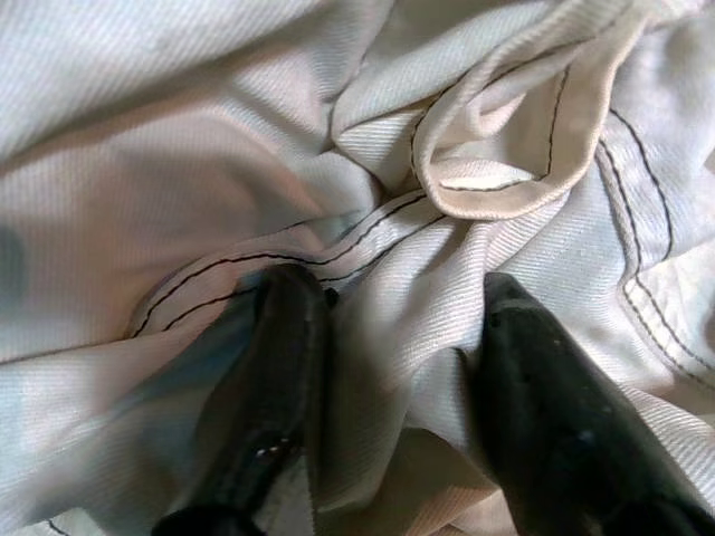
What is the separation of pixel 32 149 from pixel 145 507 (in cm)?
6.1

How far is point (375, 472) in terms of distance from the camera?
0.243ft

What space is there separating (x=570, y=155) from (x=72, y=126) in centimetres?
8.0

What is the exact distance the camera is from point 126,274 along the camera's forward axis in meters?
0.09

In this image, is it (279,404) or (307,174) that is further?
(307,174)

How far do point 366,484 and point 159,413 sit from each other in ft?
0.13

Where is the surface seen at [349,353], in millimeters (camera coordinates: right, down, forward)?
(-1, 16, 80)

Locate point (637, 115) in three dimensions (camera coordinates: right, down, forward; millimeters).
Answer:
(55, -28, 87)

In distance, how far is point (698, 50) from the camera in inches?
3.28

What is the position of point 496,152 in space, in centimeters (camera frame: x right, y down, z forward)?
(2.8, -2.2, 8.8)

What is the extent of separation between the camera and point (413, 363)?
0.07 m

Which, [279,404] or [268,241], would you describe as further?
[268,241]

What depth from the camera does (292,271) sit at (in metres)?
0.09

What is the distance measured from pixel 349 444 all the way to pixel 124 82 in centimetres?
6.4

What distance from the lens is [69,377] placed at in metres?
0.08

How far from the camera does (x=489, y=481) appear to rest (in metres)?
0.08

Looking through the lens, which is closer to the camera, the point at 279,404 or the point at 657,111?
the point at 279,404

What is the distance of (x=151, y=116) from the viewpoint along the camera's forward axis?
71 mm

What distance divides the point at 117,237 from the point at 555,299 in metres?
0.09

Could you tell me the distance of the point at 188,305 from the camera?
90 millimetres

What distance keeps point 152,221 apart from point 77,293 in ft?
0.06
